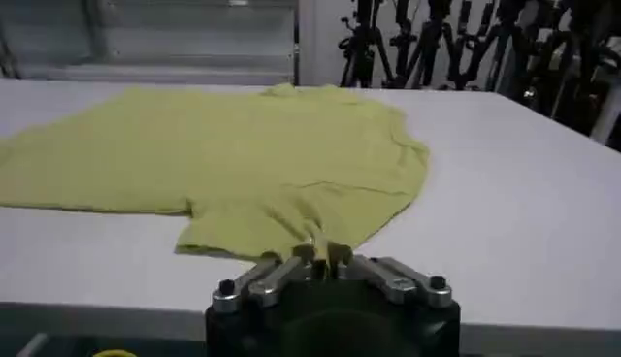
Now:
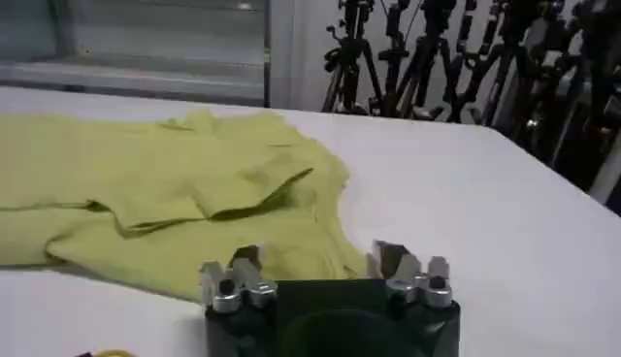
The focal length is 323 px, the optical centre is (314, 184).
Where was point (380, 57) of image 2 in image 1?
[392, 43]
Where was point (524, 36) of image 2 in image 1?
[518, 16]
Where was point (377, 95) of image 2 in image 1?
[389, 78]
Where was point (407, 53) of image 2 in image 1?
[414, 38]
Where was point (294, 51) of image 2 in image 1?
[307, 42]
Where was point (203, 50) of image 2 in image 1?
[226, 46]
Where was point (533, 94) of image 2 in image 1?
[528, 69]
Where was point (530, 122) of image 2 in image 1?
[527, 94]
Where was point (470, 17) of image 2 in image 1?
[469, 3]
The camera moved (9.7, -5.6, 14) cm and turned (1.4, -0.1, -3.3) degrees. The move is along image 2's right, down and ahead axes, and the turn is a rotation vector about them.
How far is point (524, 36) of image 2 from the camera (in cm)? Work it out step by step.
Same point in image 1: (518, 16)
Lens distortion: small
With the camera's turn undone = (518, 16) rotated by (-1.4, 0.1, 3.3) degrees = (525, 38)
Disparity in y = 38 − 36 = 2 px, too small to triangulate
Estimated depth ≈ 102.7 cm
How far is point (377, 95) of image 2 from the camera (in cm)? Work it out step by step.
Same point in image 1: (389, 78)
Lens distortion: small
With the camera's turn undone = (389, 78) rotated by (-1.4, 0.1, 3.3) degrees = (395, 91)
Disparity in x = 395 − 377 = 18 px
Pixels from centre = 395 − 314 = 81 px
Depth = (focal length × move right − pixels from centre × move ahead) ÷ disparity = (323 × 9.7 − 81 × 14) ÷ 18 = (3133.1 − 1134) ÷ 18 = 1999.1 ÷ 18 = 111.1 cm
